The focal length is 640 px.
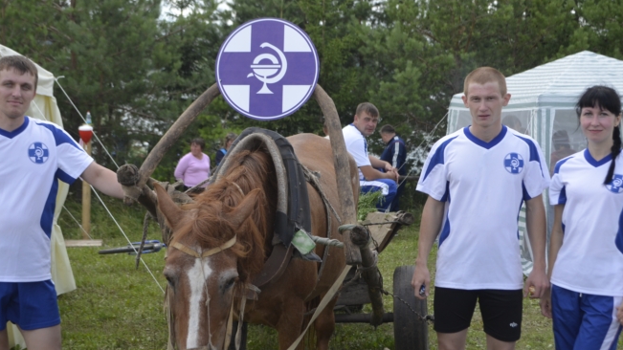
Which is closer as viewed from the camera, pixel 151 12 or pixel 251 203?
pixel 251 203

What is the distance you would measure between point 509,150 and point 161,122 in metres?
10.8

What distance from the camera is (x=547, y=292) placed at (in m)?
3.03

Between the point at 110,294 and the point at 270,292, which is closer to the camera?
the point at 270,292

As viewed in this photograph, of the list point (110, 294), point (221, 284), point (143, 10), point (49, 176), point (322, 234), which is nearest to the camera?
point (221, 284)

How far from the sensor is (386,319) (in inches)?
182

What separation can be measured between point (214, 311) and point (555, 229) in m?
1.66

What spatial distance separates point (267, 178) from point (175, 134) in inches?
21.8

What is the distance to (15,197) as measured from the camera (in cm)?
288

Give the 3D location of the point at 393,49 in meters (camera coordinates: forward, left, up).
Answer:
(12.61, -1.61, 2.46)

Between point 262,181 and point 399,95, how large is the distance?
9.39 m

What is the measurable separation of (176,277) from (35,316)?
0.86m

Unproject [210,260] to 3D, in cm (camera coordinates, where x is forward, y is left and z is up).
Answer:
(249, 39, -33)

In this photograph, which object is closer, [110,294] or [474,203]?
[474,203]

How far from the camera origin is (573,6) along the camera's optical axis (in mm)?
12638

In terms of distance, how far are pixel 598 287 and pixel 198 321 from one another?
1721 millimetres

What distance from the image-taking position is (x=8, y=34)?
11.6 m

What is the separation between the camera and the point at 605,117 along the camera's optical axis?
9.45 ft

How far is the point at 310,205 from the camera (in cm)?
356

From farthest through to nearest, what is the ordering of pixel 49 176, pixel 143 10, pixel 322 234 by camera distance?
pixel 143 10 > pixel 322 234 > pixel 49 176

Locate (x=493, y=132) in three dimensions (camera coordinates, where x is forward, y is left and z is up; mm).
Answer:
(2968, -835, 196)

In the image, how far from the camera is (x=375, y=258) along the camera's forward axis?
3.65 meters

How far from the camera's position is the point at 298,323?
334 cm
